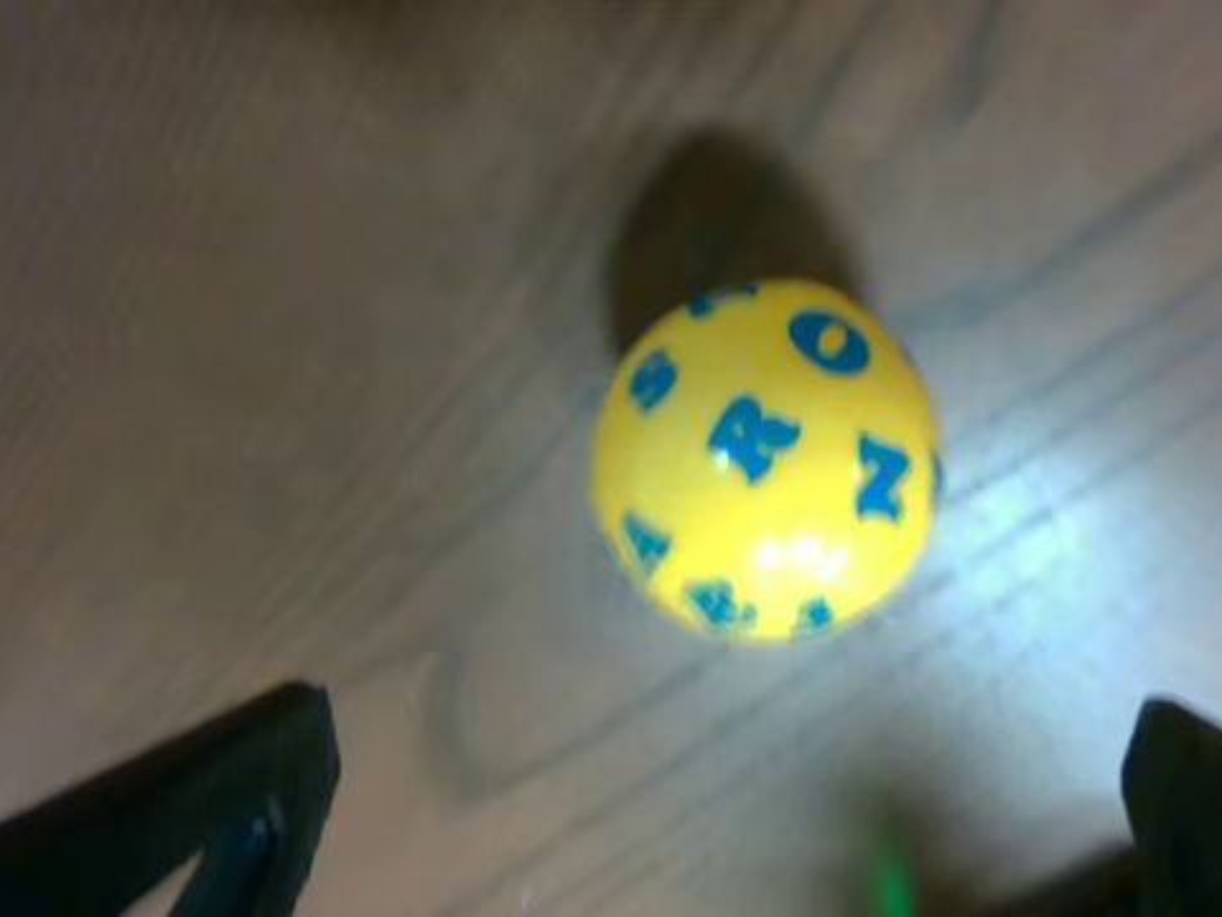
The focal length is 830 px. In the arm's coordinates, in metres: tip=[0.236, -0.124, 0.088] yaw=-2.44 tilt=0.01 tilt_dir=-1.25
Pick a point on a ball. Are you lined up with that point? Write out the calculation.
Ball: at (767, 431)
Where the gripper would land: (717, 570)
Offset right in the picture ≈ 0.008 m
Offset up in the picture ≈ 0.022 m
Picture right, in the arm's axes = (cos(yaw), sin(yaw)) = (cos(-2.44), sin(-2.44)) = (-0.764, -0.645)
Picture up, in the arm's axes = (-sin(yaw), cos(yaw)) = (0.645, -0.764)
Move = offset right × picture right + offset up × picture up = 0.008 × (-0.764, -0.645) + 0.022 × (0.645, -0.764) = (0.008, -0.022) m
New position = tip + move = (0.236, -0.124) + (0.008, -0.022) = (0.244, -0.146) m
Length of the move = √(0.008² + (-0.022)²) = 0.023 m
Lined up (within 0.02 m)? 0.023 ≥ 0.02, so no
